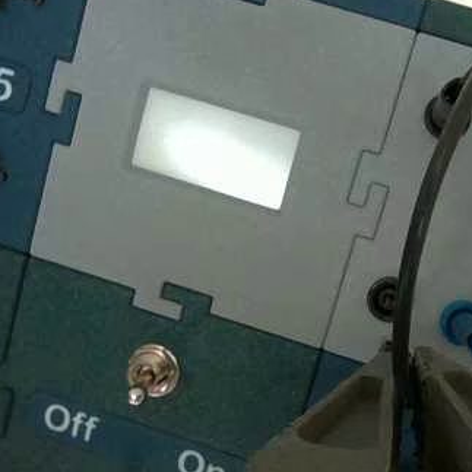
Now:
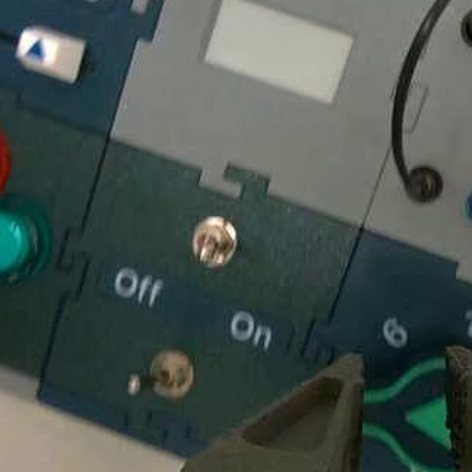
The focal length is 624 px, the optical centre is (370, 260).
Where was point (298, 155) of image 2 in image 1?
[244, 269]
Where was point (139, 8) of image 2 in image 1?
[54, 107]
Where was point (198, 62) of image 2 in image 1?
[123, 167]
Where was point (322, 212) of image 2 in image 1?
[274, 334]
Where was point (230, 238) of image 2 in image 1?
[170, 367]
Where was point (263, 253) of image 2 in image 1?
[209, 382]
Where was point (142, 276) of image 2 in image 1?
[75, 411]
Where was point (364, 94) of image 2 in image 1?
[316, 197]
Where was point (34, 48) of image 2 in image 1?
out of view
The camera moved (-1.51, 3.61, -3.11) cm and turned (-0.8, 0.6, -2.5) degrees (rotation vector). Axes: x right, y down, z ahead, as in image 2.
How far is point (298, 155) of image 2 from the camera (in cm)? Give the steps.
Match in image 1: (244, 269)
Lens distortion: small
Without the rotation = (244, 269) rotated by (0.8, -0.6, 2.5) degrees = (237, 255)
Shift in y = 255 - 155 = 100 px
Pixels from centre = 255 - 260 = -5 px
Depth = (focal length * move down - pixels from centre * move ahead) / shift = (624 * 3.61 - (-5) * (-3.11)) / 100 = (2252.64 - 15.55) / 100 = 2237.09 / 100 = 22.4 cm
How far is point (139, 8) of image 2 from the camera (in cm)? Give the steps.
Match in image 1: (54, 107)
Lens distortion: small
Without the rotation = (54, 107) rotated by (0.8, -0.6, 2.5) degrees = (52, 83)
Shift in x = 52 - 139 = -87 px
Pixels from centre = 52 - 370 = -318 px
Depth = (focal length * move right - pixels from centre * move ahead) / shift = (624 * (-1.51) - (-318) * (-3.11)) / (-87) = (-942.24 - 988.98) / (-87) = -1931.22 / (-87) = 22.2 cm
